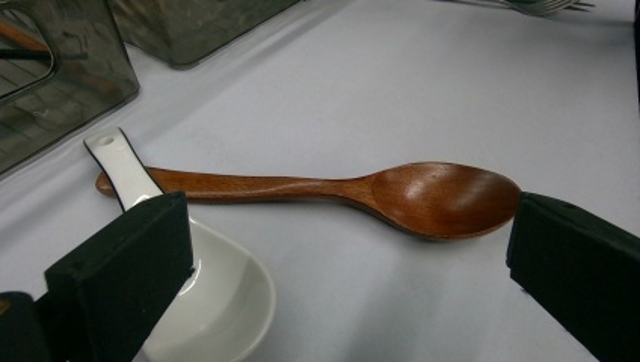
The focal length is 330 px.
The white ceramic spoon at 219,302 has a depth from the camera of 115 mm.
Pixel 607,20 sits 318 mm from the camera.
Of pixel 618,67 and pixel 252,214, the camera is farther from pixel 618,67.
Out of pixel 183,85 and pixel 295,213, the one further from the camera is pixel 183,85.
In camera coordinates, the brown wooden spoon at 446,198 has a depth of 152 mm.
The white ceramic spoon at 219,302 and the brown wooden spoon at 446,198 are 107 mm apart.
